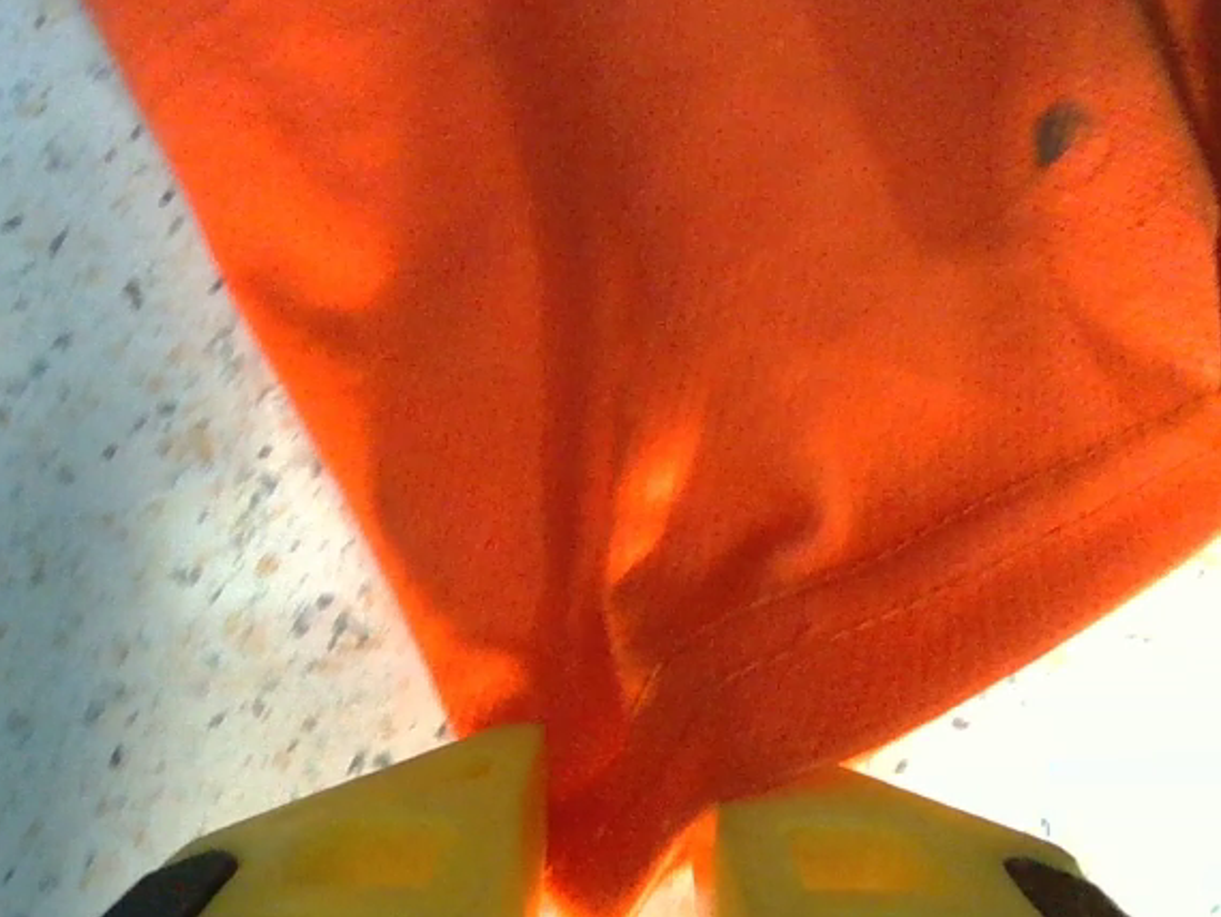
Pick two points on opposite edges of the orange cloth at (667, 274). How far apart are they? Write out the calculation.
Physical size: about 12.8 cm
Endpoints: (322, 451), (1149, 27)
Size in pixels = sqrt((1149 - 322)^2 + (451 - 27)^2) = 929 px
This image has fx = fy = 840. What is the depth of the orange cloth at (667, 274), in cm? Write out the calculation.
Distance from the camera = focal length * physical size / size in pixels = 840 * 12.8 / 929 = 11.6 cm
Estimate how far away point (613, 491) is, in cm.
10.7
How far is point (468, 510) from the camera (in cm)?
11.0
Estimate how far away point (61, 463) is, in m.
0.12
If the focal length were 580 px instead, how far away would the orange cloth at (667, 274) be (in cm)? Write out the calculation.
Distance from the camera = focal length * physical size / size in pixels = 580 * 12.8 / 929 = 8.0 cm
